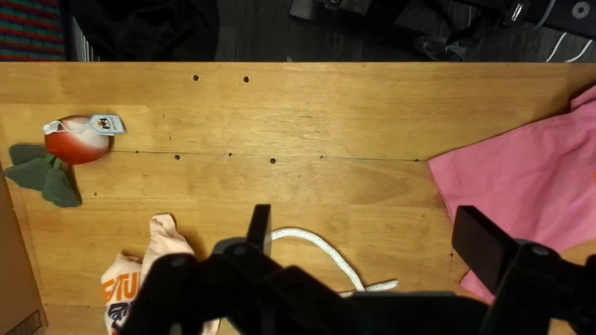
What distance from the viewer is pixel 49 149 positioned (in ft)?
1.734

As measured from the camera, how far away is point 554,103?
0.478 meters

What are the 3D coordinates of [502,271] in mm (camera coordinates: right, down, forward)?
(75, 37, 125)

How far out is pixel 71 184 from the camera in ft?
1.986

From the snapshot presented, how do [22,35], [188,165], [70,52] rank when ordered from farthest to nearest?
[70,52], [22,35], [188,165]

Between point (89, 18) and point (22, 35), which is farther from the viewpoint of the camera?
point (89, 18)

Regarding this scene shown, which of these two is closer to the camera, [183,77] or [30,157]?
[183,77]

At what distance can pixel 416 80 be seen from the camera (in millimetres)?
496

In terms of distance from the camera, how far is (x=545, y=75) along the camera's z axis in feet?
1.550

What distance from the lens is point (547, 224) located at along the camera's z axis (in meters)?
0.491

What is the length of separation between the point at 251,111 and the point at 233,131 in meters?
0.044

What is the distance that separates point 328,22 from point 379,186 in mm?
1008

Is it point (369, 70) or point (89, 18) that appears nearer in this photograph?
point (369, 70)

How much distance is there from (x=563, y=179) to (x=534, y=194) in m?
0.040

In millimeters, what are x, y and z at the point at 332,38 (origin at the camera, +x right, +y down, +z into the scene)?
(135, -528, 1375)

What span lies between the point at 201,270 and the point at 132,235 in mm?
581

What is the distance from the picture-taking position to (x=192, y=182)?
0.576m

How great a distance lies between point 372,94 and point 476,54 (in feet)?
3.238

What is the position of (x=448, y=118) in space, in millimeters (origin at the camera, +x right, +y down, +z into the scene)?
(219, -76, 500)

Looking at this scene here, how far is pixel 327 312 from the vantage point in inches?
3.16

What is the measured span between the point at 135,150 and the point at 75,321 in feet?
1.269

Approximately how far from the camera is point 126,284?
0.567 metres

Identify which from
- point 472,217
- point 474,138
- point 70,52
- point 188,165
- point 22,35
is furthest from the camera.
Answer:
point 70,52
